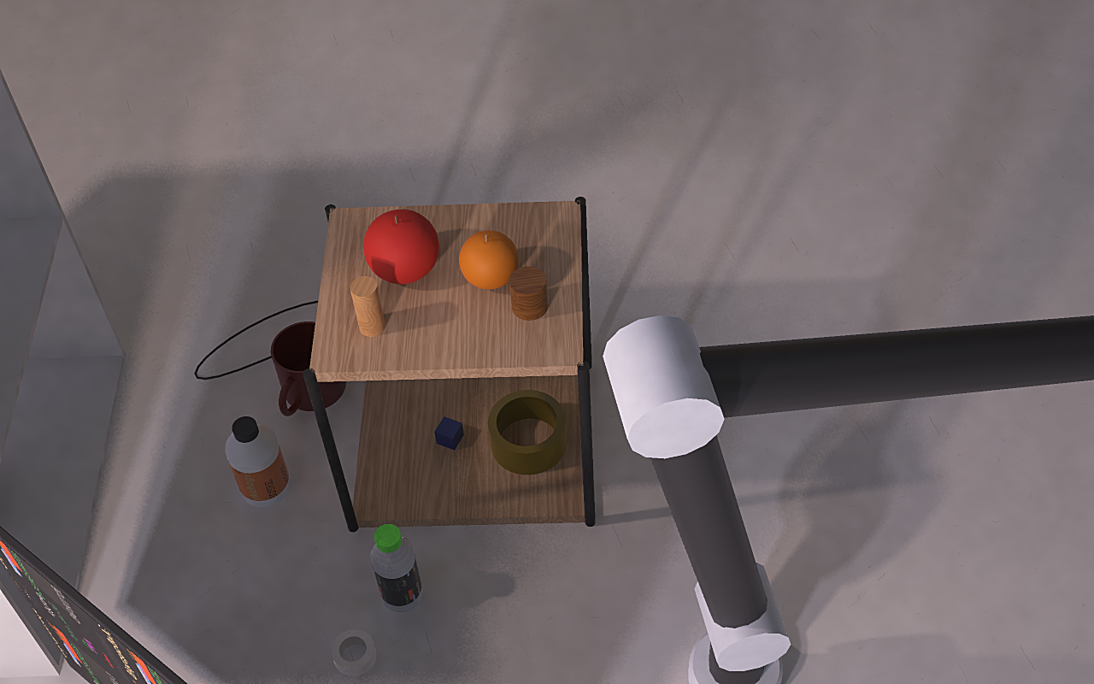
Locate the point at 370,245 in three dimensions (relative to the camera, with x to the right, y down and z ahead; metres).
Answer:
(-0.193, -0.105, 1.600)

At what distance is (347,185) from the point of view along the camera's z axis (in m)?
2.193

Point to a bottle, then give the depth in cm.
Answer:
(257, 462), 177.5 cm

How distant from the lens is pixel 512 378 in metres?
1.934

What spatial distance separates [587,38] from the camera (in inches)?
93.61

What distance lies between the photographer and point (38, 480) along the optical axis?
1.878m

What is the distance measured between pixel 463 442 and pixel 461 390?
0.083 m

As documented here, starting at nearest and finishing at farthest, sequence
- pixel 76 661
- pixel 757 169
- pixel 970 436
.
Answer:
1. pixel 76 661
2. pixel 970 436
3. pixel 757 169

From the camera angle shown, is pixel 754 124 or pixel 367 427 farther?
pixel 754 124

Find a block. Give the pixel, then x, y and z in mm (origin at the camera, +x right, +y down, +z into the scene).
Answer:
(449, 433), at (-124, 115, 1851)

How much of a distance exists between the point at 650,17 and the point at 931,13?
45.3cm

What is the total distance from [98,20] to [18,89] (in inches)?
7.65

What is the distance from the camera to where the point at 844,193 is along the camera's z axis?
2.136m

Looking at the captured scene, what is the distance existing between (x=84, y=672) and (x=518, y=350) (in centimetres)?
58.3

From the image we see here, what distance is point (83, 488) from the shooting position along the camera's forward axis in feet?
6.125

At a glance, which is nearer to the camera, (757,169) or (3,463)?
(3,463)

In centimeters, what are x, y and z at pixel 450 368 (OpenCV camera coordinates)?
(-10.3, 2.9, 156.7)

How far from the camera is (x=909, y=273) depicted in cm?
203.6

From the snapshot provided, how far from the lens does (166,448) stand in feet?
6.264
